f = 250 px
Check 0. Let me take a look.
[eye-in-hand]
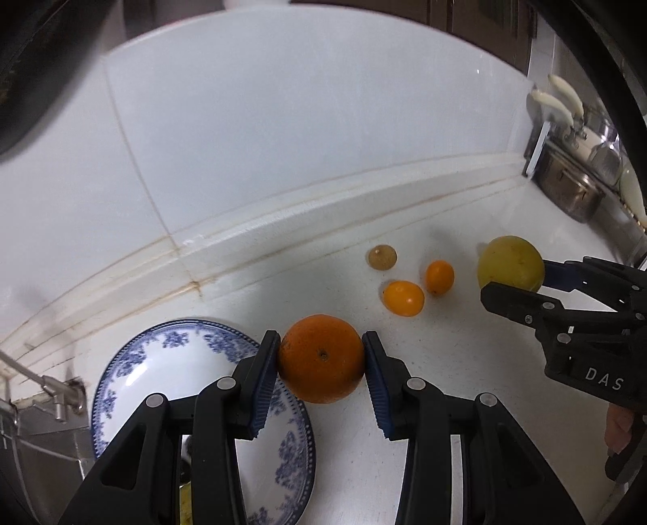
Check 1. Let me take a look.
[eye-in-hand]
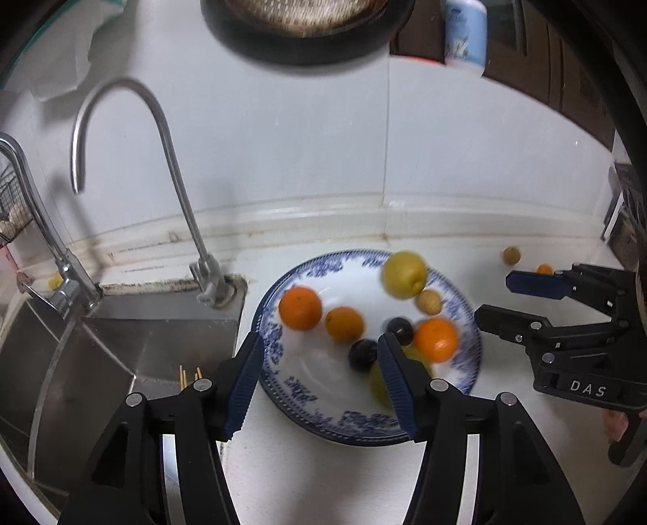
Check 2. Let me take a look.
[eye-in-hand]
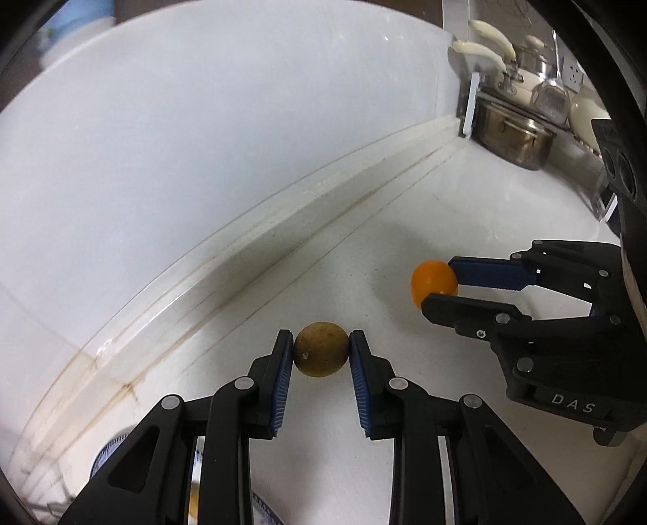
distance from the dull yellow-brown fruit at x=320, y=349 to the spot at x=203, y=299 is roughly 13.5 cm
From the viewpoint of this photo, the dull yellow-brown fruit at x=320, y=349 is 10.9 cm away.
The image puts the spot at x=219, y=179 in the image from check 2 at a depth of 16.4 cm.
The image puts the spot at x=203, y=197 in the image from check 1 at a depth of 29.3 cm.
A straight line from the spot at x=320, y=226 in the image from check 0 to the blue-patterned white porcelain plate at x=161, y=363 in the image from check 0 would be 21.5 cm long.
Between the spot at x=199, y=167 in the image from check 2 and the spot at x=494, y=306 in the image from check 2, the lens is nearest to the spot at x=494, y=306 in the image from check 2.
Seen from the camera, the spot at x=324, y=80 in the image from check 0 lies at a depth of 16.3 cm.
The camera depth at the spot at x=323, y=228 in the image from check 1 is 32.4 cm.
